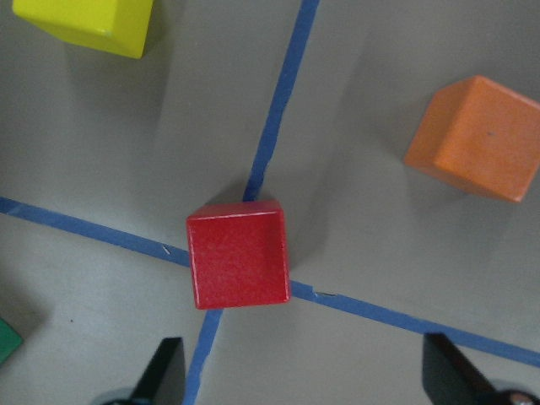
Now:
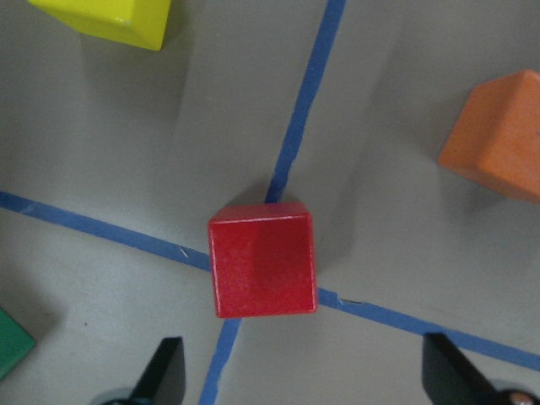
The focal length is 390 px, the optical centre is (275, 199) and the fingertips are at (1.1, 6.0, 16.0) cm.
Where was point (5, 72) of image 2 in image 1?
out of view
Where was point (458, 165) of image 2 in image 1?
[421, 164]
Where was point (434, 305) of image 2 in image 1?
[404, 296]
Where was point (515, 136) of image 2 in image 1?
[470, 136]
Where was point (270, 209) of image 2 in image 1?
[246, 206]
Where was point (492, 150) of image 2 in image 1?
[449, 149]
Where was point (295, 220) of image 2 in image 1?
[268, 216]
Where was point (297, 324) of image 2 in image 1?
[274, 315]
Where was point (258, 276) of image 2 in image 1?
[234, 269]
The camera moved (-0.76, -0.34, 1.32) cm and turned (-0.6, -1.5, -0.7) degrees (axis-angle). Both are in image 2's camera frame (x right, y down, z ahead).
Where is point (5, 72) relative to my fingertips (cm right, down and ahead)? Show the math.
Same point in image 1: out of view, so can't triangulate
Depth by eye ≈ 22.4 cm
Right of the camera = (x - centre x) × depth / focal length = (5 - 275) × 22.4 / 390 = -15.5 cm
Down from the camera = (y - centre y) × depth / focal length = (72 - 199) × 22.4 / 390 = -7.3 cm
Offset = (right, down, depth) - fingertips = (-15.5, -7.3, 22.4) - (1.1, 6.0, 16.0) = (-16.6, -13.3, 6.4) cm
Between the fingers? no
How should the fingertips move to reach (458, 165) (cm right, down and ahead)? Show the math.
Same point in image 1: (421, 164)
Lens distortion: small
Corrected for the turn = (421, 164) rotated by (0.6, 1.5, 0.7) degrees = (433, 161)
Parallax in x = 433 - 458 = -25 px
Pixels from centre = 433 - 275 = 158 px
Depth = (focal length × move right - pixels from centre × move ahead) / parallax = (390 × (-0.76) - 158 × 1.32) / (-25) = (-296.4 - 208.56) / (-25) = -504.96 / (-25) = 20.2 cm
Right of the camera = (x - centre x) × depth / focal length = (458 - 275) × 20.2 / 390 = 9.5 cm
Down from the camera = (y - centre y) × depth / focal length = (165 - 199) × 20.2 / 390 = -1.8 cm
Offset = (right, down, depth) - fingertips = (9.5, -1.8, 20.2) - (1.1, 6.0, 16.0) = (8.4, -7.8, 4.2) cm
Between the fingers? no
